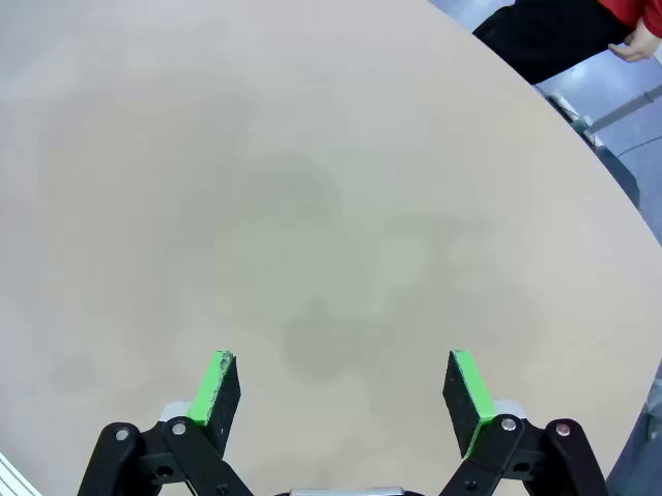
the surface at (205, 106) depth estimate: 26.7 cm
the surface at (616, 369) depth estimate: 30.1 cm
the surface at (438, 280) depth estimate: 27.8 cm
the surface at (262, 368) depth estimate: 24.8 cm
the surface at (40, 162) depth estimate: 23.8 cm
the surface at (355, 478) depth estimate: 24.7 cm
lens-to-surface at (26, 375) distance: 21.4 cm
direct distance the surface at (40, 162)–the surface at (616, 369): 58.4 cm
